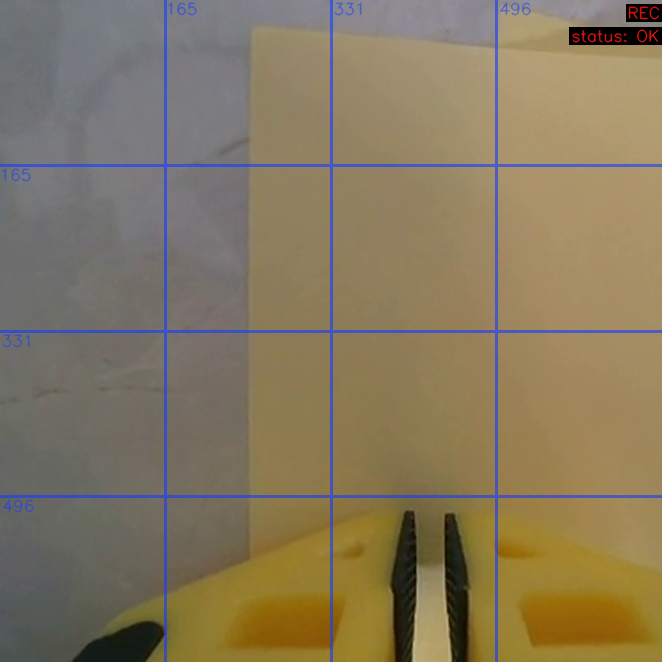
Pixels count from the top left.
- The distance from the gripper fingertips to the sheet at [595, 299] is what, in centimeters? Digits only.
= 4.2
